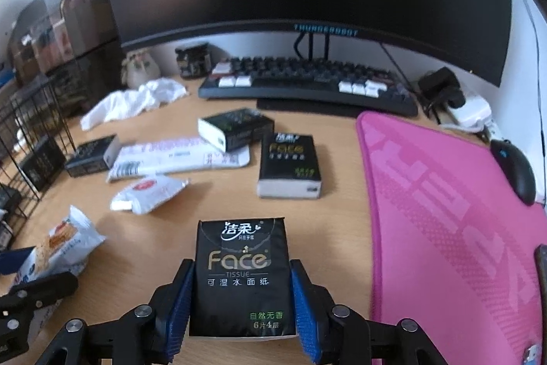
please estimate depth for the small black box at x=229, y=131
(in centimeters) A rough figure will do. About 22 cm.
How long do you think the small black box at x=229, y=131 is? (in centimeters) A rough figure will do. About 7 cm.
